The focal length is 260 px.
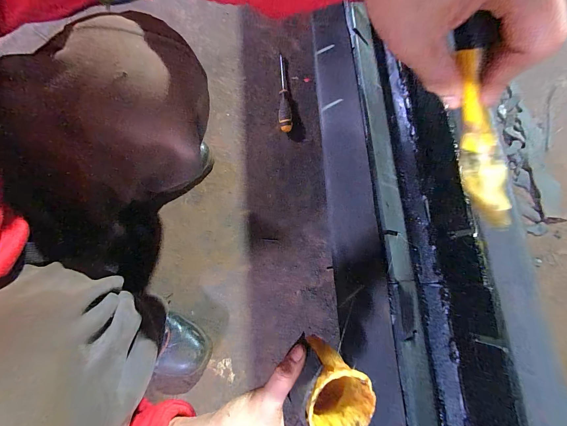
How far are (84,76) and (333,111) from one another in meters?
0.31

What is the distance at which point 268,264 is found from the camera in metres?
0.58

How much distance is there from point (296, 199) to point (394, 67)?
32.8 centimetres

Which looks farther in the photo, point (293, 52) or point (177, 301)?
point (293, 52)

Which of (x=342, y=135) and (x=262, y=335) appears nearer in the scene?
(x=342, y=135)

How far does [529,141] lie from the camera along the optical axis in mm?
631

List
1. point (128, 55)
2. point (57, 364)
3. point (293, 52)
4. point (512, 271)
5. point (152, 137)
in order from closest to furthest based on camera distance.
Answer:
point (57, 364), point (128, 55), point (152, 137), point (512, 271), point (293, 52)

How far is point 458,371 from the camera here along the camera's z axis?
281 mm

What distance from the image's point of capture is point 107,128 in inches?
9.16

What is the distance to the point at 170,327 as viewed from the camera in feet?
1.63

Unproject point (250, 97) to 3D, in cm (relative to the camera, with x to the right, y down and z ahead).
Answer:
(-8.7, -30.2, 68.0)

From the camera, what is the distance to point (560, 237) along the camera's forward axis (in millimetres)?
582

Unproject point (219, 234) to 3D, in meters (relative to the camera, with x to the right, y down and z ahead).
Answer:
(-0.147, 0.050, 0.593)

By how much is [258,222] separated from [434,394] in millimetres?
424

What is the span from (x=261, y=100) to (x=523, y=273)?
2.032ft

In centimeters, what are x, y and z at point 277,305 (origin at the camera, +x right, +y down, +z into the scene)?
(-1.3, 19.9, 55.9)

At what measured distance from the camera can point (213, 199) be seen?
614 mm

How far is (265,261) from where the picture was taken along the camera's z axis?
1.903 ft

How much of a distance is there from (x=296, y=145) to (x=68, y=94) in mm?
483

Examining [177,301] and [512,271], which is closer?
[512,271]

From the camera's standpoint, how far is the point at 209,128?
643 millimetres

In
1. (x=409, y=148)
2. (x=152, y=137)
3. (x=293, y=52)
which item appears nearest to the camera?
(x=152, y=137)

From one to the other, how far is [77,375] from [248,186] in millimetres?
490
